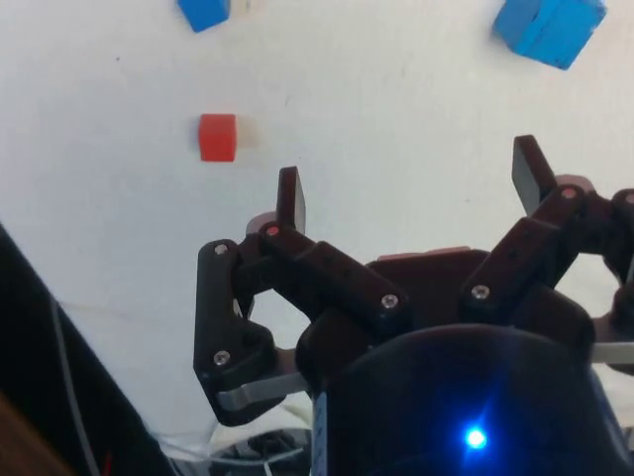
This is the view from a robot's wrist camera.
* **farthest of point (281, 52) and point (433, 210):** point (433, 210)
* **depth to point (570, 128):** 53.4 cm
* **more distant: point (215, 144) or point (43, 331):** point (43, 331)
* **camera-to-point (561, 138) distance:** 54.1 cm
* **depth at point (290, 120):** 51.9 cm
